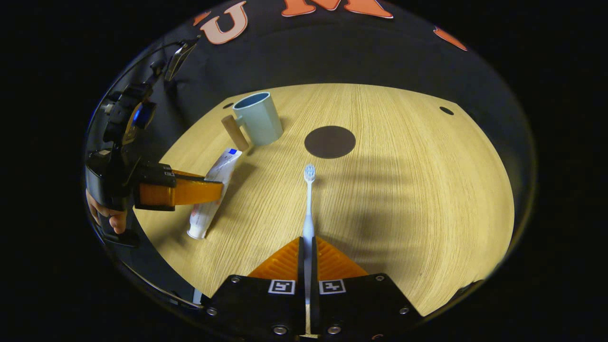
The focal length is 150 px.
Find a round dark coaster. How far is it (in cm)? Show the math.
Location: (330, 142)
Edges: (304, 142), (356, 142)
Span in pixels = 356 - 304 = 52 px
Real span: about 9.7 cm
Depth = focal length * real span / span in pixels = 150 * 9.7 / 52 = 28.0 cm
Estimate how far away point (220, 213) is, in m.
0.21
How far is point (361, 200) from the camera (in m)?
0.19
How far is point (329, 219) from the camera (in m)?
0.18
